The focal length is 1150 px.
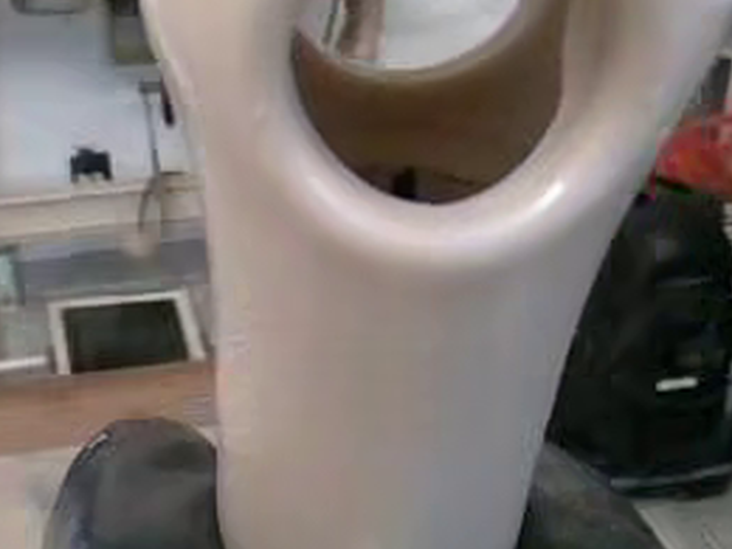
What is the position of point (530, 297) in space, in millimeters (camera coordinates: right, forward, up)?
(9, 63, -1)

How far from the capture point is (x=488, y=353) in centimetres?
6.4

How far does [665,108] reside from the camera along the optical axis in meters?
0.06

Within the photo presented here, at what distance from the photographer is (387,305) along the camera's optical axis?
6.1 centimetres

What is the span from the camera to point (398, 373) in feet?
0.21

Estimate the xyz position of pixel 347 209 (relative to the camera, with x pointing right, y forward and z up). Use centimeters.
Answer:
(-0.1, 6.0, 0.3)

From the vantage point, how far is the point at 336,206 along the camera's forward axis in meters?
0.06

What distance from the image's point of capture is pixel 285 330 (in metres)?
0.06

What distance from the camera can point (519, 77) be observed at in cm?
6.5

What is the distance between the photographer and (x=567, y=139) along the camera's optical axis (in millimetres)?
62

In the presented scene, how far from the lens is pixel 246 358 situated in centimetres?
6.7
